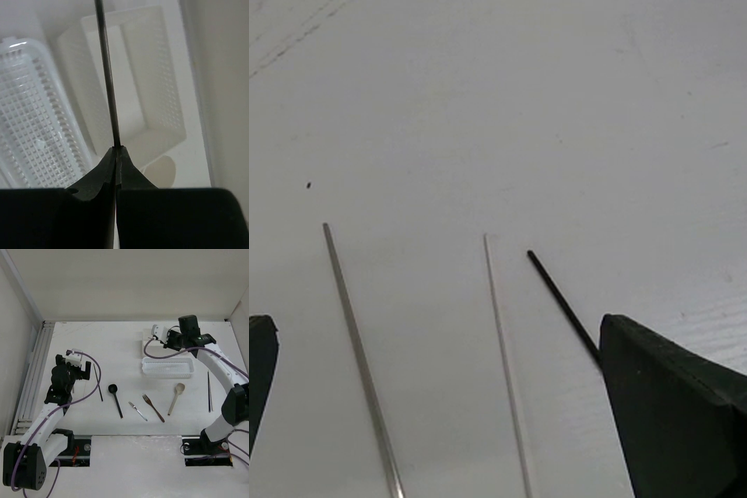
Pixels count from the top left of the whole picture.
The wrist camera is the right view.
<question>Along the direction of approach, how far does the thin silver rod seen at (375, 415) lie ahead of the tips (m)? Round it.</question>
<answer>The axial distance from the jaws to the thin silver rod seen at (375, 415) is 0.04 meters.</answer>
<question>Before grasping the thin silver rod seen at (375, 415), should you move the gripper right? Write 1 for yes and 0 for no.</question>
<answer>0</answer>
